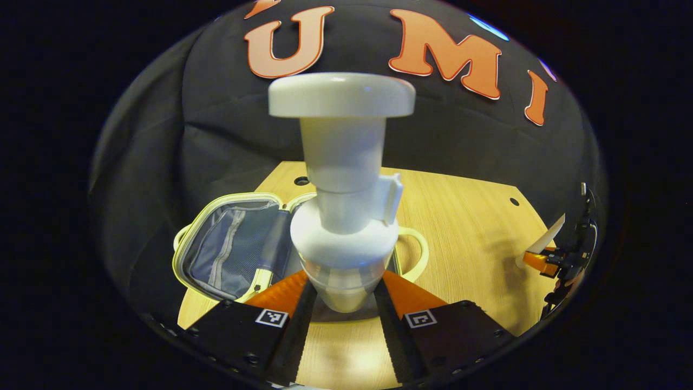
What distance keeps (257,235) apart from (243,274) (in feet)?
0.328

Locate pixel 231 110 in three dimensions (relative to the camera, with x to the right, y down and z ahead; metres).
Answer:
(-0.406, -0.346, 0.433)

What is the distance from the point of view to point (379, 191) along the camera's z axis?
7.6 cm

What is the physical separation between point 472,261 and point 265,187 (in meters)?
0.637

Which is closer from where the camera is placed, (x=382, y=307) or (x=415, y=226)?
(x=382, y=307)

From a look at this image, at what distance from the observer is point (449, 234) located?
1.157 feet

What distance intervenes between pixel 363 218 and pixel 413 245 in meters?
0.304

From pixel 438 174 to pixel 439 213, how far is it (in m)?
0.223

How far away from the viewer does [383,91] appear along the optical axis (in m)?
0.039

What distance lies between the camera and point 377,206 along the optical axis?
0.080 meters

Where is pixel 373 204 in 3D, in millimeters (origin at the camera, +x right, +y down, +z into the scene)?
(13, 4, 80)

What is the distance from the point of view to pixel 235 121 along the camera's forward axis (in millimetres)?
470

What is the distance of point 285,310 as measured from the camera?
0.074m

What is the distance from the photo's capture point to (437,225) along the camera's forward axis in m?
0.379

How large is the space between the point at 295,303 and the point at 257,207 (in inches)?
14.31

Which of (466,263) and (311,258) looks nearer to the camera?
(311,258)

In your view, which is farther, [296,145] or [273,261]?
[296,145]

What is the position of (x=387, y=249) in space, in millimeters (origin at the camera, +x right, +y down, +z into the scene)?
(20, 28, 77)

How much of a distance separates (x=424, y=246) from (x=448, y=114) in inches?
16.71

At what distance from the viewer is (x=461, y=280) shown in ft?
0.838

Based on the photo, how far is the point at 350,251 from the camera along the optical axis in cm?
7.4

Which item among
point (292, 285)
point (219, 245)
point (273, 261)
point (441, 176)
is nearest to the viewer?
point (292, 285)

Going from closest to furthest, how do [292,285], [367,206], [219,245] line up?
1. [367,206]
2. [292,285]
3. [219,245]
